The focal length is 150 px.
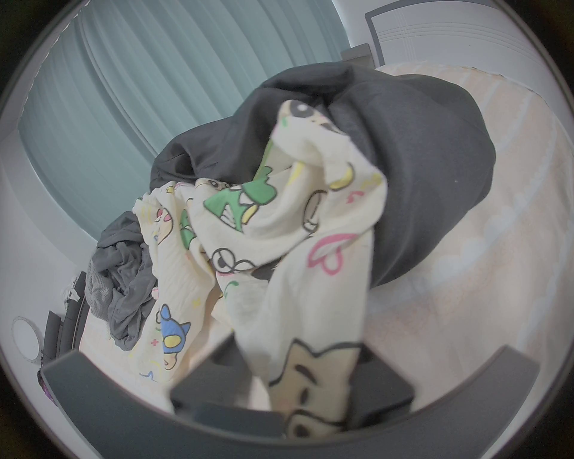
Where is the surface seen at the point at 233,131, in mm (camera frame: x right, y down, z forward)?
(-40, -75, 103)

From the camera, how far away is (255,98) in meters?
0.082

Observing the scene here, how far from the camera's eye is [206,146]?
138mm

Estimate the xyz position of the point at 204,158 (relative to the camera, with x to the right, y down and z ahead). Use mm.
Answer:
(-86, -73, 141)

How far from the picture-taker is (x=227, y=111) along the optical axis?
34.36 inches

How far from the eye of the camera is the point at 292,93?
7.8cm

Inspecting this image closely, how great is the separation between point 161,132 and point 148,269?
1242 mm

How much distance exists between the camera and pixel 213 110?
2.750 feet

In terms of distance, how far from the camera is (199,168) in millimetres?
145

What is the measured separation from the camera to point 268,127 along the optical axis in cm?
9.6

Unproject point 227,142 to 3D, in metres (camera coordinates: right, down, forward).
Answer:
(-0.048, -0.070, 0.110)

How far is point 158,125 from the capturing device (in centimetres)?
77.4

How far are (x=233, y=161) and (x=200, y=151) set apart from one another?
61 mm

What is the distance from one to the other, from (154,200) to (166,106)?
3.819 feet

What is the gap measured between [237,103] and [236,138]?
44.52 inches

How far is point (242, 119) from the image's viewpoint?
94mm
